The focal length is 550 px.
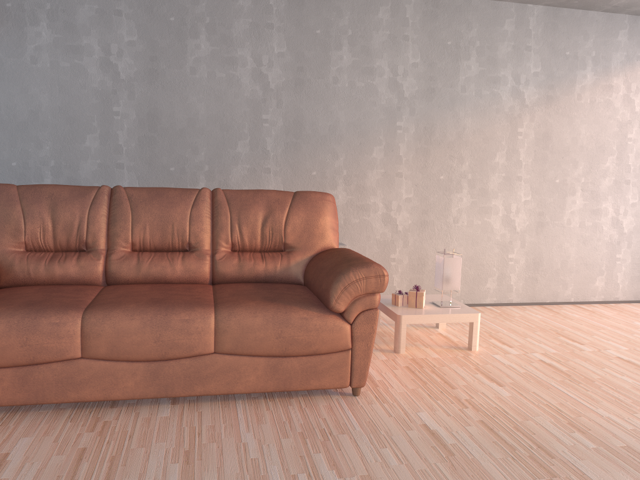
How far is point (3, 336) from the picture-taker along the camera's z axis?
2.28m

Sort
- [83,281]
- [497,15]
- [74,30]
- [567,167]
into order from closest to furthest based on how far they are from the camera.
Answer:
[83,281] < [74,30] < [497,15] < [567,167]

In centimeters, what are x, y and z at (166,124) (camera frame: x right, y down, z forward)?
(-110, -83, 398)

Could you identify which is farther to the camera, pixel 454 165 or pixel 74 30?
pixel 454 165

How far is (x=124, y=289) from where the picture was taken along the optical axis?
2790 millimetres

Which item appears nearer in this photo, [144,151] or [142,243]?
[142,243]

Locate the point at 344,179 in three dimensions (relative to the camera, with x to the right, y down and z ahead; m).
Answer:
(0.19, -0.47, 4.31)

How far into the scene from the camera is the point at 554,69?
15.0ft

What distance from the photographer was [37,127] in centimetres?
381

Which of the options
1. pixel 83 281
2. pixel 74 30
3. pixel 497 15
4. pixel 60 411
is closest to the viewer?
pixel 60 411

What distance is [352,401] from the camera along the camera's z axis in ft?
8.61

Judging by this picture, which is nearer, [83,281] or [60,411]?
[60,411]

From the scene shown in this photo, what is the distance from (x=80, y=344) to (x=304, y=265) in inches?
50.4

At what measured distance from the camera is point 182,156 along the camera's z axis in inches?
159

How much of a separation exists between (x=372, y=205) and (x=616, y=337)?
197cm

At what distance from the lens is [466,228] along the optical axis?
4572 millimetres

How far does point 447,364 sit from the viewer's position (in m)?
3.19

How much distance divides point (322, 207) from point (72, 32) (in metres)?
2.15

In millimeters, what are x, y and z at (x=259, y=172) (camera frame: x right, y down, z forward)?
(-453, -505, 4164)

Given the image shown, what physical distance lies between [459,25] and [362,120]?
1078 mm

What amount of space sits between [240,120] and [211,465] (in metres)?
2.69

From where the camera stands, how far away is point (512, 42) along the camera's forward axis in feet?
14.6

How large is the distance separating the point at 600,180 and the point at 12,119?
4.63m
